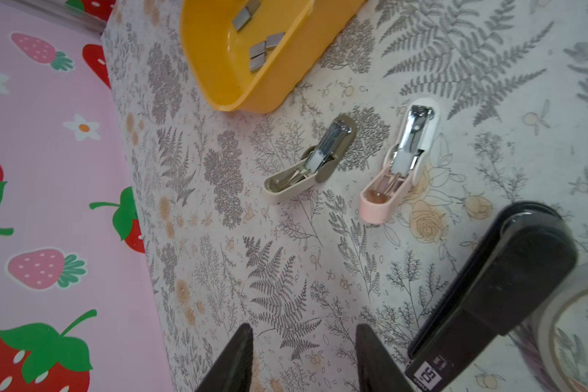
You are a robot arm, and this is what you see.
Relative to the claw's center line in the wrist camera, how far up or down is the staples located at x=258, y=50 in centimetres? 10.1 cm up
What's the left-right and up-down distance between where the gripper is pointing and the beige stapler located at x=314, y=163 in centimetres? 1.1 cm to the right; 0.4 cm up
Given the gripper's current pointing direction, how far ahead of the fingertips is the tape roll located at x=549, y=325 in centimetres? 3.9 cm
Is the staples located at x=258, y=50 further left than the gripper is? Yes or no? Yes
What planar move lines the claw up with the yellow tray located at x=288, y=78, no forward motion in centimetres? 1.6 cm to the left; 7.4 cm up
Does the black stapler located at x=497, y=288 lie on the left-hand or right-hand side of the gripper? Right
